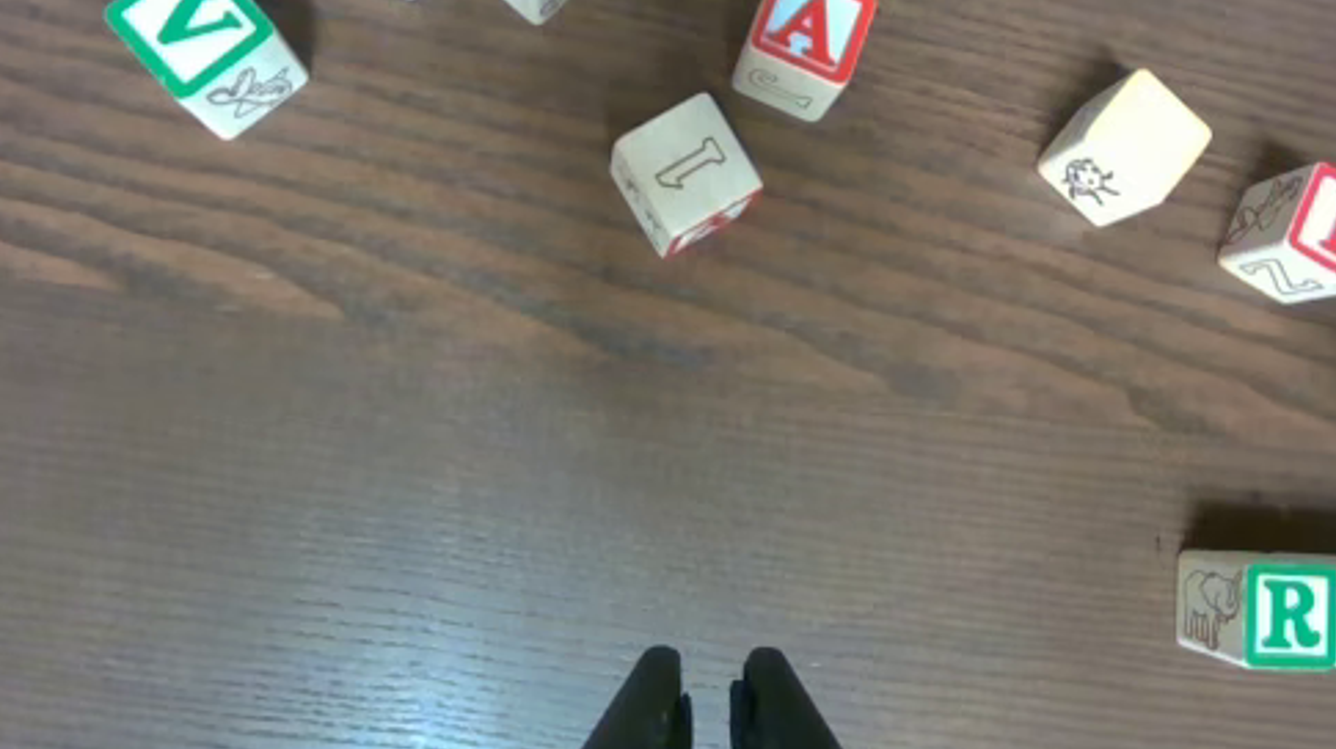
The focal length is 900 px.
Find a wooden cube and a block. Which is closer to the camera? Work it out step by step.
Wooden cube: at (1307, 240), depth ≈ 26.1 cm
Block: at (185, 20), depth ≈ 22.0 cm
Depths: 22.0 < 26.1
Closer to the camera: block
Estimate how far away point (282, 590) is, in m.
0.24
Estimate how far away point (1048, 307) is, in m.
0.28
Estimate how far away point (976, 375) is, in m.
0.28
